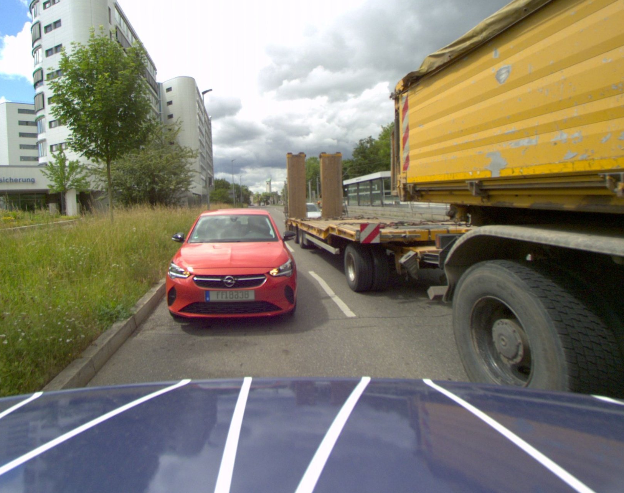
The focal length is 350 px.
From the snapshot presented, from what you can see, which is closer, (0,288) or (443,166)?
(443,166)

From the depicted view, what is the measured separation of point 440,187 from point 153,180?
18032 mm

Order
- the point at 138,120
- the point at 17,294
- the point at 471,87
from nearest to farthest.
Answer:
the point at 471,87 < the point at 17,294 < the point at 138,120

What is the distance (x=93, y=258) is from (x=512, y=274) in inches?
248

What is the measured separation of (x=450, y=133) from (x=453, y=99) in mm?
246

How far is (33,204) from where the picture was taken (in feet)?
119

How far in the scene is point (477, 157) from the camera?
2.52 meters

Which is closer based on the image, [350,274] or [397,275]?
[397,275]

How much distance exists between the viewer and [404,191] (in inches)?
142

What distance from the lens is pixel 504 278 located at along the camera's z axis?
3.20m

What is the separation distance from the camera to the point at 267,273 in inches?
170

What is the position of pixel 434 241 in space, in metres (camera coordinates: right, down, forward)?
(1.72, -0.10, 5.58)

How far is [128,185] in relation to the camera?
671 inches

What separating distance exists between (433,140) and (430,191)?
0.42 metres

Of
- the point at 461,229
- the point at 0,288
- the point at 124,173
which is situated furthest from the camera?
the point at 124,173

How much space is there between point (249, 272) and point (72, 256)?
3795mm

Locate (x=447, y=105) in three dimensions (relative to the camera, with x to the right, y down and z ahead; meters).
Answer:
(1.01, -1.08, 2.78)

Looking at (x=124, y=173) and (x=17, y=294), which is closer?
(x=17, y=294)

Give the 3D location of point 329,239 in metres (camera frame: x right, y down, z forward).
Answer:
(0.29, -0.16, 7.05)

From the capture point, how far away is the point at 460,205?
110 inches

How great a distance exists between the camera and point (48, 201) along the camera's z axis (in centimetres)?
3733

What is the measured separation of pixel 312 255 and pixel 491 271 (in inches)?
306

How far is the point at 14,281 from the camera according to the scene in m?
4.79
